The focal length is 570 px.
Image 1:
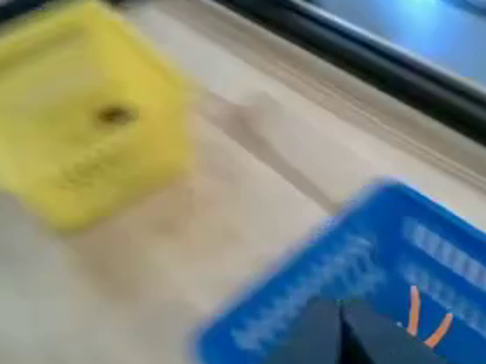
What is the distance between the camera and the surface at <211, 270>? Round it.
30 cm.

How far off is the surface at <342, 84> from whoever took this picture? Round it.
39 cm.

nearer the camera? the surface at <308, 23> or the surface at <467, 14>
The surface at <308, 23>.

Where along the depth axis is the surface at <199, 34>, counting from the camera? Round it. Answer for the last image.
46 cm.

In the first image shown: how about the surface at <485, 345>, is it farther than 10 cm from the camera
Yes.

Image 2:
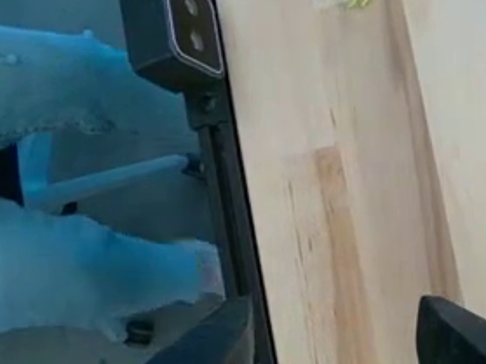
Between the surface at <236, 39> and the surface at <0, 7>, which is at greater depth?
The surface at <0, 7>.

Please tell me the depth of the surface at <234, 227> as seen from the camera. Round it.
30 cm.

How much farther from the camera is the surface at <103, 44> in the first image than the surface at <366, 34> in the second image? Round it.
15 cm.

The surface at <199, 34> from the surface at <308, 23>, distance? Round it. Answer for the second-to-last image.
9 cm.

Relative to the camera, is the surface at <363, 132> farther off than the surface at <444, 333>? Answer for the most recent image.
Yes.

